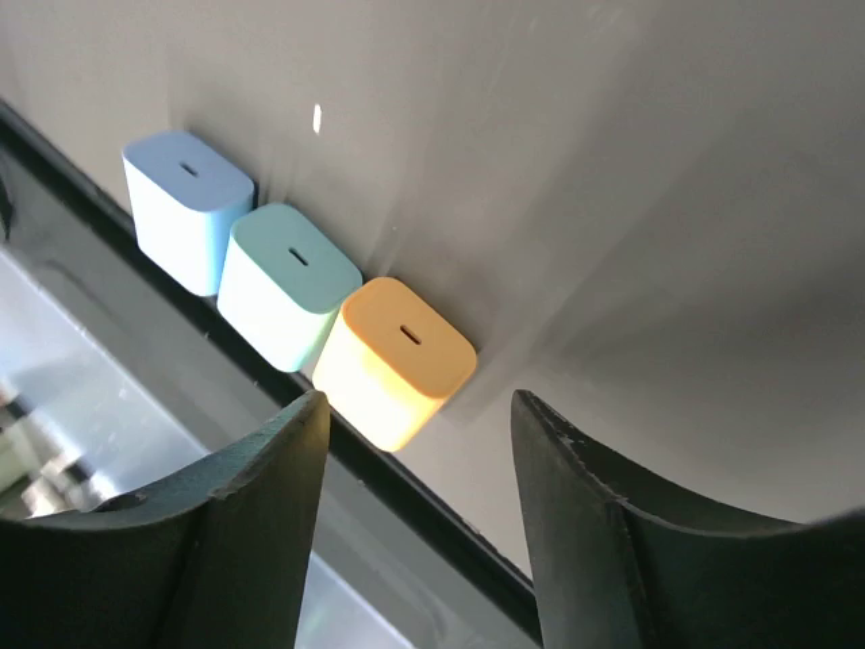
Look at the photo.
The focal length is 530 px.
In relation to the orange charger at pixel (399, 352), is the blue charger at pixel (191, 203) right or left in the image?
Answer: left
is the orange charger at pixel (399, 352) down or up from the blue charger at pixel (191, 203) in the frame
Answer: down
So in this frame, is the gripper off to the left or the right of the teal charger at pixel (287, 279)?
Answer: right
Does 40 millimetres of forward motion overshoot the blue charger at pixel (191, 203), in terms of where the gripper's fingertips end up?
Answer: no
